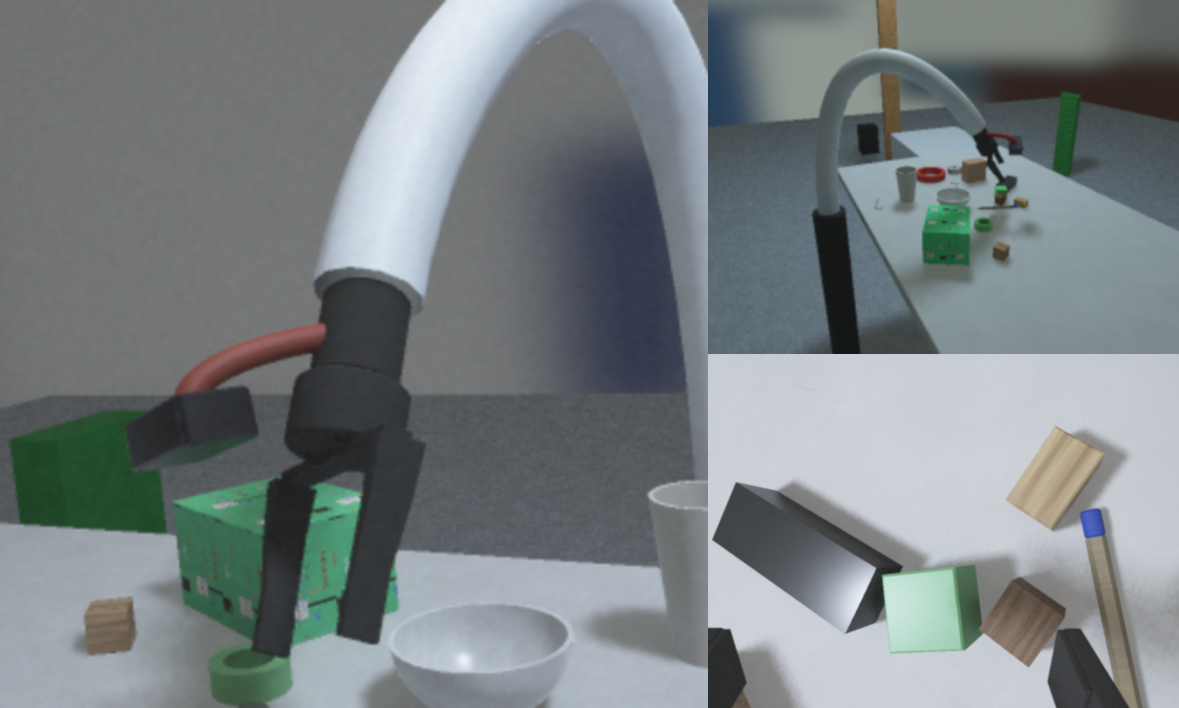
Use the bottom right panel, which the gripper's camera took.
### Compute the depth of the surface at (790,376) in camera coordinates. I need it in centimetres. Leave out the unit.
22.9

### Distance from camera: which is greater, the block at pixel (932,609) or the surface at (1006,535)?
surface at (1006,535)

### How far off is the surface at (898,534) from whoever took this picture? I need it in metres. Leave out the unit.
0.197

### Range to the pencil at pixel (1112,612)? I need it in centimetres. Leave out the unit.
15.1

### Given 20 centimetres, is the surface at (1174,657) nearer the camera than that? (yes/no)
yes

